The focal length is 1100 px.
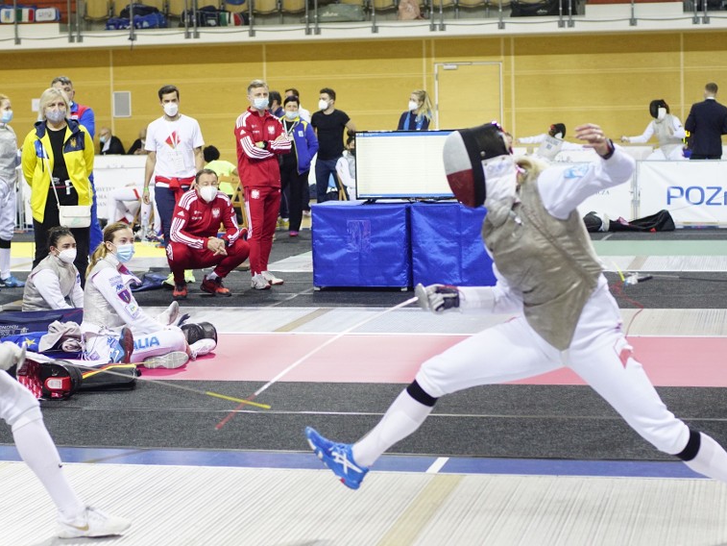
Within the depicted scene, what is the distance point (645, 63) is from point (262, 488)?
1558 cm

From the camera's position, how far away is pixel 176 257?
8571 millimetres

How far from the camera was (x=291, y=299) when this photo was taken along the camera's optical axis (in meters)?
8.62

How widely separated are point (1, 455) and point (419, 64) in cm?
1474

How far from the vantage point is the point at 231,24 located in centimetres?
1842

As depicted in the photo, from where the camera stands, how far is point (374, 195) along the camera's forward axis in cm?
896

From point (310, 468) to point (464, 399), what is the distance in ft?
4.18

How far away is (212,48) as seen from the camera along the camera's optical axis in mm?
18820

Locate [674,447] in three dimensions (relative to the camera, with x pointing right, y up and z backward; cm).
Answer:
(93, -52, -329)

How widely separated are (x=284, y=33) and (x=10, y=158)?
909cm

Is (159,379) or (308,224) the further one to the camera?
(308,224)

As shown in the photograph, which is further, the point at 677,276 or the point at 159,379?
the point at 677,276

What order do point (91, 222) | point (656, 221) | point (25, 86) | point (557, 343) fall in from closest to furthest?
point (557, 343), point (91, 222), point (656, 221), point (25, 86)

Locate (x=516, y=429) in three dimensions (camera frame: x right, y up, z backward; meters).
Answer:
(0.66, -0.67, -4.73)

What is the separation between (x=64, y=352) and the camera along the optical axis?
5893 millimetres

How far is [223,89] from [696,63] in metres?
7.94

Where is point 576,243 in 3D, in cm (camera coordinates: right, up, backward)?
(66, 9, -341)

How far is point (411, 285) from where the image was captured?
8.81 meters

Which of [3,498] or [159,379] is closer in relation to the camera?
[3,498]

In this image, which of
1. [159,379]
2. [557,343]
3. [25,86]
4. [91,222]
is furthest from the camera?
[25,86]

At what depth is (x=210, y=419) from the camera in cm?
506

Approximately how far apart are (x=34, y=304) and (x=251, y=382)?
167 cm

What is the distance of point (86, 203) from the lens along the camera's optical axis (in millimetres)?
7902
